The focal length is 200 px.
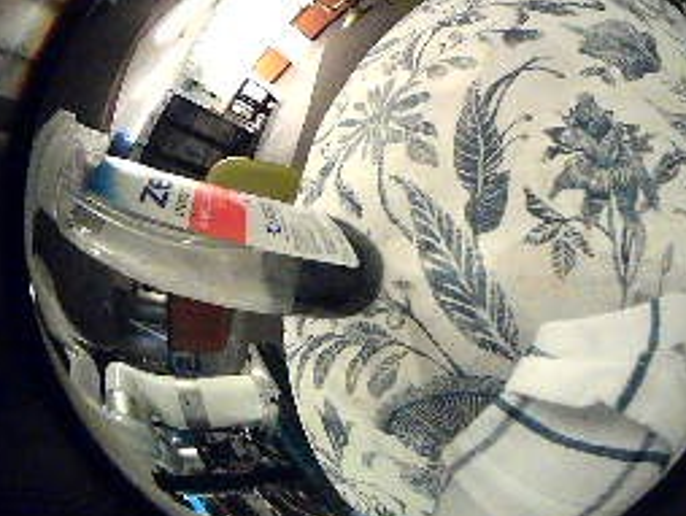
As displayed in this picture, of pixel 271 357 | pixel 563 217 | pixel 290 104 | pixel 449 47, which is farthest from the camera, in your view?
pixel 290 104

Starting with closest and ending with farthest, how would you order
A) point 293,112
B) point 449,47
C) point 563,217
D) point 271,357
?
point 563,217, point 449,47, point 271,357, point 293,112

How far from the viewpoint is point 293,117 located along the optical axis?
8.023 ft

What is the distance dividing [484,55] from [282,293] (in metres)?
0.217

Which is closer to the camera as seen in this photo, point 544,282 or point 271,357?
point 544,282

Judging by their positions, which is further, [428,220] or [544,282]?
[428,220]

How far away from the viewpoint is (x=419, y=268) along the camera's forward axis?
0.369 ft

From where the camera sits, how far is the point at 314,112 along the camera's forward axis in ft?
6.717

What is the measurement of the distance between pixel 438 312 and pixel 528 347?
0.162ft

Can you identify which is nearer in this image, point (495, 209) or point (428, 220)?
point (495, 209)

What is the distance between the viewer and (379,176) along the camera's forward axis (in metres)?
0.144

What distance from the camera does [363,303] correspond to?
0.401 ft

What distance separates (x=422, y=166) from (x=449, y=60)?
11.0cm

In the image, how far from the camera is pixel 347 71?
1.797 meters

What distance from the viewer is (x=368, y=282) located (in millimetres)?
119

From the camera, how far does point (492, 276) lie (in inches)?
3.23

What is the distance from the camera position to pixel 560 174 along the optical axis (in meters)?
0.056

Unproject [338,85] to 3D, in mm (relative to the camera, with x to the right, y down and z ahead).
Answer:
(-159, -1928, 1826)

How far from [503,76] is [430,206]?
112 mm

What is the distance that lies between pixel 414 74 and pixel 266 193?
0.618m

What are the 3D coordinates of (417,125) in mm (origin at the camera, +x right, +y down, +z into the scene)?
(52, -98, 123)

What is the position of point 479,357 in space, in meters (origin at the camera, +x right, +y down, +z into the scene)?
(0.064, 0.053, 0.082)

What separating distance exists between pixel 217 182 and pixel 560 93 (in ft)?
2.587
